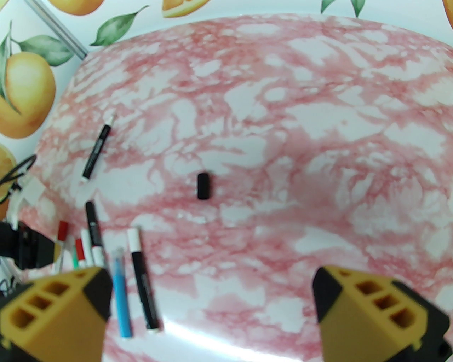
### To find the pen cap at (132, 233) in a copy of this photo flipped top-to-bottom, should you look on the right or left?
left

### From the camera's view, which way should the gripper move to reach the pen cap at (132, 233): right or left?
left

